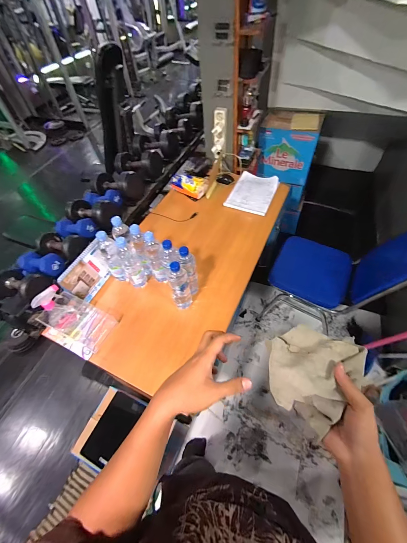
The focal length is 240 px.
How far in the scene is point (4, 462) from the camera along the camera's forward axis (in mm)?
1458

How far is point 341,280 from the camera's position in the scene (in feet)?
4.223

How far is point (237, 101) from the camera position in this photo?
129.5cm

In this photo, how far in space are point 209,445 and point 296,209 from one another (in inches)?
71.11

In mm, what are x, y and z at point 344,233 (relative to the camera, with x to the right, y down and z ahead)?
(1338, -361, 2317)

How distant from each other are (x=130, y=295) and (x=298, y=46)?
1.748m

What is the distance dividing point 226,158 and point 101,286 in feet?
3.467

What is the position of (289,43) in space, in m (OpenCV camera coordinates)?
(0.524, -1.387, 1.486)

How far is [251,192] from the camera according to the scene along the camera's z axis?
137.7 cm

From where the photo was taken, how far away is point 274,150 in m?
1.799

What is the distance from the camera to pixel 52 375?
1.700 metres

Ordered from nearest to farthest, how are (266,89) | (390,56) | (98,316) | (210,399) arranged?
(210,399), (98,316), (390,56), (266,89)

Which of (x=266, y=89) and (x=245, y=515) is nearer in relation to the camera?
(x=245, y=515)

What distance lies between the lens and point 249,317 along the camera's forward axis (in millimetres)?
1806

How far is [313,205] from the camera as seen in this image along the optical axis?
8.131 ft

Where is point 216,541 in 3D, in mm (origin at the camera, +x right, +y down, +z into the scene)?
(16, 331, 300)

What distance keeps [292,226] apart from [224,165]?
0.908 metres

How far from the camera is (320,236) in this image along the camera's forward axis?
2500 millimetres

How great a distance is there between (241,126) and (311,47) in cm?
62.0

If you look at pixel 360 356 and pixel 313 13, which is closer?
pixel 360 356

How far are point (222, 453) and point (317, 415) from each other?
122.6cm

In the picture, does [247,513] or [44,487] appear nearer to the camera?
[247,513]

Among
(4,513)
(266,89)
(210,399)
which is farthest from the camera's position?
(266,89)
